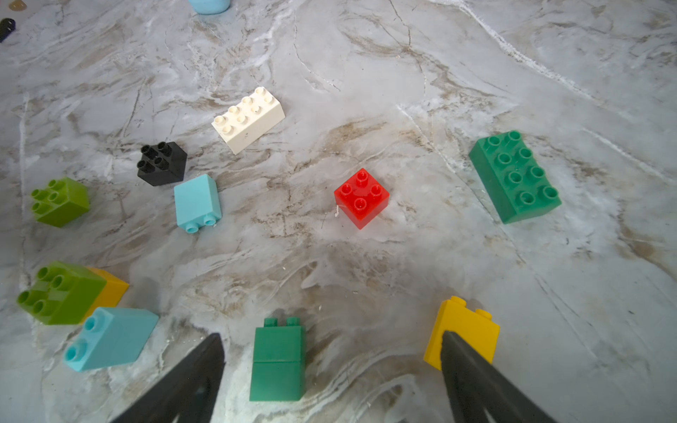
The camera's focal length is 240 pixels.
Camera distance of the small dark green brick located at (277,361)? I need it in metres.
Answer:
0.151 metres
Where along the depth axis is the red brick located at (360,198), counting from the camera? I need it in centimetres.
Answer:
17.9 centimetres
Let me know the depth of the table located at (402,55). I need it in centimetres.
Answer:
26.6 centimetres
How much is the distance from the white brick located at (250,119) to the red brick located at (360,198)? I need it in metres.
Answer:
0.135 metres
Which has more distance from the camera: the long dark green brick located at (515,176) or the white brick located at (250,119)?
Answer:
the white brick
